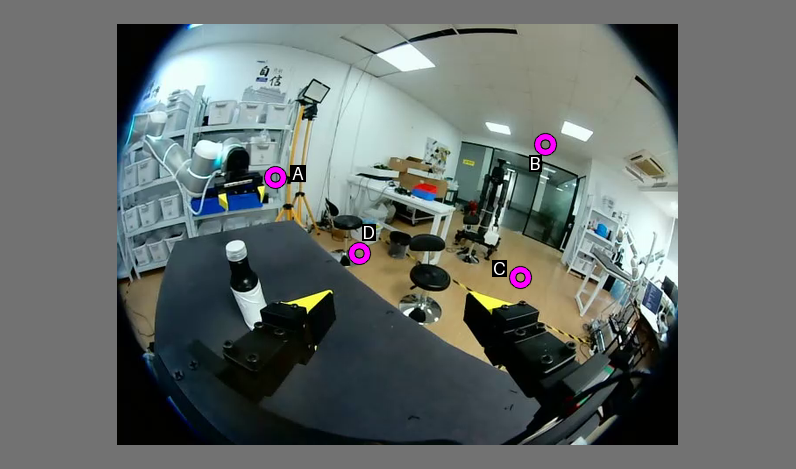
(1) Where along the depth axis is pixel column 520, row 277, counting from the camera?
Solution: 2.40 metres
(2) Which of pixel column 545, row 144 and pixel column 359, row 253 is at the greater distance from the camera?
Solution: Pixel column 545, row 144
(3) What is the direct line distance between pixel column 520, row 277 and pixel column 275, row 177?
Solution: 3.73 metres
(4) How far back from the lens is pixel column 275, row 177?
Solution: 1.82 metres
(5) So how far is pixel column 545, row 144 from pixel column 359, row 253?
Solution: 4.80 metres
